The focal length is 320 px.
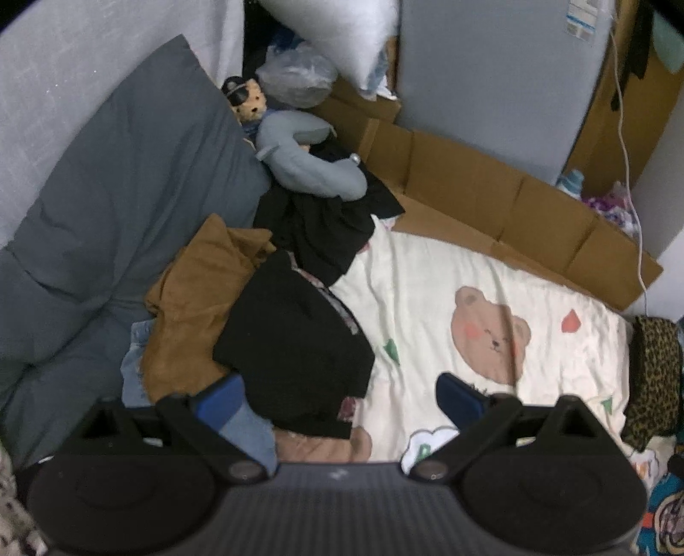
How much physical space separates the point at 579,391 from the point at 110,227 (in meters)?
0.966

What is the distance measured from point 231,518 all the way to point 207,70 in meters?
0.776

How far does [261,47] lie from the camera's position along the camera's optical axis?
591 mm

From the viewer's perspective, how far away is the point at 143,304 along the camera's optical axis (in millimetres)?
490

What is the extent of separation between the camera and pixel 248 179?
60.9 centimetres

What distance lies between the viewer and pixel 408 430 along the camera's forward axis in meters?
0.520

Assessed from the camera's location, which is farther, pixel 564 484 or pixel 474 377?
pixel 474 377

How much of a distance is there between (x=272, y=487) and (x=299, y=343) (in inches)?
18.27

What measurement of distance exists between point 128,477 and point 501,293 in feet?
2.457

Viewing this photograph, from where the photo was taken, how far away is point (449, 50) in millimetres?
496

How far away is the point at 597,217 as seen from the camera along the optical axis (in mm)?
549

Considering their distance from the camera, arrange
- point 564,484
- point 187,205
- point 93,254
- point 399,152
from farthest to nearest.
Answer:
point 399,152
point 187,205
point 93,254
point 564,484

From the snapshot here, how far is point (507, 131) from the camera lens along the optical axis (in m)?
0.587

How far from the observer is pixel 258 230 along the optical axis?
61.7cm

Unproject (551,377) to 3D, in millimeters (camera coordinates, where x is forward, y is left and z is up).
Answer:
(561, -465, -164)

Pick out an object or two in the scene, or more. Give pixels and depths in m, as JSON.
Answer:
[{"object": "small plush", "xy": [248, 101], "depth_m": 0.579}, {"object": "black garment", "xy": [295, 342], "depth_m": 0.512}, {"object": "neck pillow", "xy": [308, 171], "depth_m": 0.608}, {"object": "cream bear-print blanket", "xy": [449, 274], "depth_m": 0.690}, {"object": "grey cushion", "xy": [107, 205], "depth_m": 0.379}]

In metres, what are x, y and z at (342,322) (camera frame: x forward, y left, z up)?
(0.582, -0.007, -0.038)

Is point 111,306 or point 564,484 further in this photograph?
point 111,306
